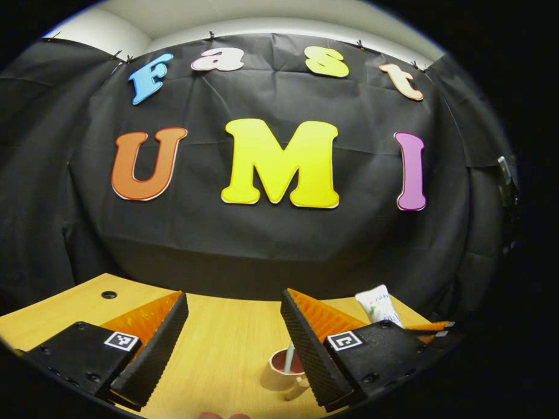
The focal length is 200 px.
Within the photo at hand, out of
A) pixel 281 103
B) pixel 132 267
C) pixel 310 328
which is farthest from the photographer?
pixel 281 103

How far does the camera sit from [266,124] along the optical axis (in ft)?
1.86

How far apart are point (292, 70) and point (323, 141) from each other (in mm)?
402

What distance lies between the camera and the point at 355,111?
0.62m

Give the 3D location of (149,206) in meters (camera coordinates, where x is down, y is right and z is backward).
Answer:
(-0.014, -0.387, -0.487)

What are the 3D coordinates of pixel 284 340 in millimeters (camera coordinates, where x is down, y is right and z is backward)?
(331, 31, -345)

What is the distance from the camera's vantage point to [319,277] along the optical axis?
0.56 metres

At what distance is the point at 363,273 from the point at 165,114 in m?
0.92

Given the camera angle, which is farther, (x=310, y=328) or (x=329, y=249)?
(x=329, y=249)

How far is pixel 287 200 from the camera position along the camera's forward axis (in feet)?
1.84

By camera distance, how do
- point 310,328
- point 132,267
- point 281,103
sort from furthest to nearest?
1. point 281,103
2. point 132,267
3. point 310,328

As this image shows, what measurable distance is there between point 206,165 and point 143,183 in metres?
0.22

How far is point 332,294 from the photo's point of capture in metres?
0.56

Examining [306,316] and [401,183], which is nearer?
[306,316]

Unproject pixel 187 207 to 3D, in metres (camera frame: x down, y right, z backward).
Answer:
(-0.006, -0.262, -0.510)

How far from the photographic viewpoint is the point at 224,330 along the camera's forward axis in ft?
1.16

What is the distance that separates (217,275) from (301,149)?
19.49 inches

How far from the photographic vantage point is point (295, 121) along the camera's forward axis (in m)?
0.58

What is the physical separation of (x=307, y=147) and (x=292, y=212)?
236 millimetres

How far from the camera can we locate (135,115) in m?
0.50

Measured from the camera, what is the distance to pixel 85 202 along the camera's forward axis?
1.370 feet

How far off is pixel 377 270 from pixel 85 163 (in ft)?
3.68
